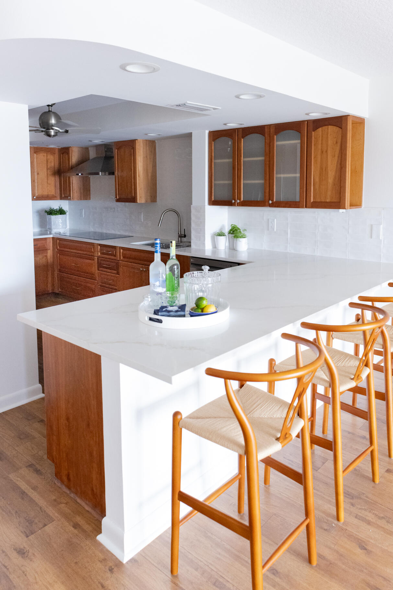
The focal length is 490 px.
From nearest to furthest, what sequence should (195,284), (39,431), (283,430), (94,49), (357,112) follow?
(283,430) < (94,49) < (195,284) < (39,431) < (357,112)

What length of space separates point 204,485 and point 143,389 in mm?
709

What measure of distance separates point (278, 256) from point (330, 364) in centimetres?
238

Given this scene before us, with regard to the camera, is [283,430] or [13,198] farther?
[13,198]

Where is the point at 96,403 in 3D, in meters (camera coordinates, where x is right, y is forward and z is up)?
(-0.43, 2.09, -0.46)

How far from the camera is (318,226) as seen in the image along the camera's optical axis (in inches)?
170

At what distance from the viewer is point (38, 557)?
6.49 feet

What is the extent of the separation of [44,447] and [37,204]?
16.9 feet

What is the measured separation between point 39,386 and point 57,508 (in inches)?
54.7

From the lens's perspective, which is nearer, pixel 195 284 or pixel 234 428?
pixel 234 428

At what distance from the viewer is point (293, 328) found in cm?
298

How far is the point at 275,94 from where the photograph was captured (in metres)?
2.86

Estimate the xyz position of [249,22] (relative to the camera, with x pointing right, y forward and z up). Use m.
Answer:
(0.26, 2.47, 1.35)

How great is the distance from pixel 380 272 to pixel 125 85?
220 centimetres

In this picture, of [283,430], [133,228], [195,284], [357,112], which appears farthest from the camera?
[133,228]

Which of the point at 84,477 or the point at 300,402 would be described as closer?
the point at 300,402

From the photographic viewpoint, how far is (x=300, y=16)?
2.37 meters

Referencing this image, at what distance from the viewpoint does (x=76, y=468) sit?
89.6 inches

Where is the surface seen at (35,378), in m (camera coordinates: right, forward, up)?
(-1.15, 3.51, -0.59)

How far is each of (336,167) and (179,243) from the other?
2178 millimetres

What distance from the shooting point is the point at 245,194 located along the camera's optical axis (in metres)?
4.49

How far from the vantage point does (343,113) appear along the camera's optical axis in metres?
3.63

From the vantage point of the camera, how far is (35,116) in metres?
5.60
